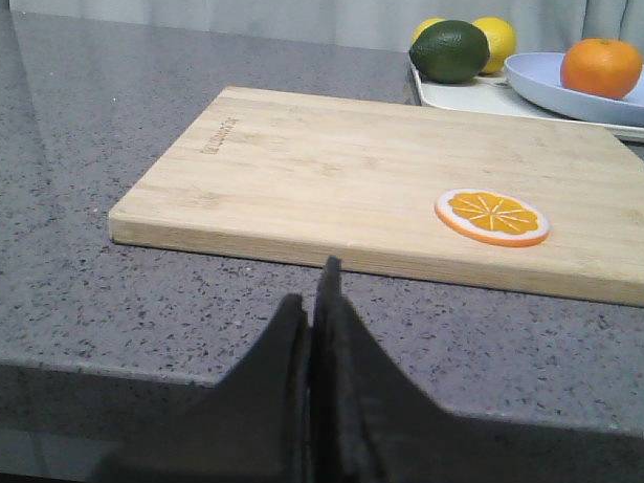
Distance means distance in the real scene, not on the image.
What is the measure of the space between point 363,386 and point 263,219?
189 millimetres

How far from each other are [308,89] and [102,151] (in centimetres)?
24.1

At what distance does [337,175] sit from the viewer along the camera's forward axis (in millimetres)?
312

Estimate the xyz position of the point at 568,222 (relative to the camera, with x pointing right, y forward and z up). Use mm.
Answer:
(135, 285, 11)

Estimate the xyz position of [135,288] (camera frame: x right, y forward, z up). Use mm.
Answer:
(-83, 230, -21)

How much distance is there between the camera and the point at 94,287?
0.228 m

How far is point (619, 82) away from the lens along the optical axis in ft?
1.679

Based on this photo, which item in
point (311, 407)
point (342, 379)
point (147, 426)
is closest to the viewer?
point (342, 379)

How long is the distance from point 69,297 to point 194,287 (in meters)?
0.051

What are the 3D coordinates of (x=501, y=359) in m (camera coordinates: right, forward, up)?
(0.072, 0.211, -0.047)

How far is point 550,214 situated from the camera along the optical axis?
292mm

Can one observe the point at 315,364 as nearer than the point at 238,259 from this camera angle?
Yes

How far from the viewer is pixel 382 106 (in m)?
0.438

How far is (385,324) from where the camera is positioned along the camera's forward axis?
22.3cm

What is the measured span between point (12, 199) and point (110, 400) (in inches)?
6.18

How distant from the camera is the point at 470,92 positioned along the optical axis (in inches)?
21.96

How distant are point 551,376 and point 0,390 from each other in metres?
0.209

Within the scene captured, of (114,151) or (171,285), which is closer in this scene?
(171,285)

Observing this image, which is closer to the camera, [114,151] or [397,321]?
[397,321]

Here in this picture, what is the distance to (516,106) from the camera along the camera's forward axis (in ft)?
1.736

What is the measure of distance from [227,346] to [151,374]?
0.030 metres

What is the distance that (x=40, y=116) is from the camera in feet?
1.311

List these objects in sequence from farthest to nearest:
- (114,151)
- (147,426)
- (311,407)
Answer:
(114,151)
(147,426)
(311,407)
